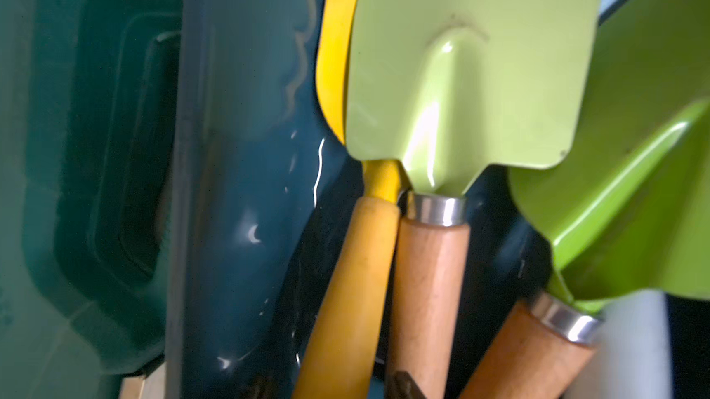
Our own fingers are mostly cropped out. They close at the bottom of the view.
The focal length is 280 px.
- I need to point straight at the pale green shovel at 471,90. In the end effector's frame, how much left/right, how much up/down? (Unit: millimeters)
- right: 43 millimetres, then up: 85 millimetres
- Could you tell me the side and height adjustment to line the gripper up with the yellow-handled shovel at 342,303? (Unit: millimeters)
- right: 3 millimetres, then up: 32 millimetres
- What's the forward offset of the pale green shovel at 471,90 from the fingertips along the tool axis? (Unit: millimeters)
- around 32 millimetres
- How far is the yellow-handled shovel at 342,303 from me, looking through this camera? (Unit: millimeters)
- around 83 millimetres
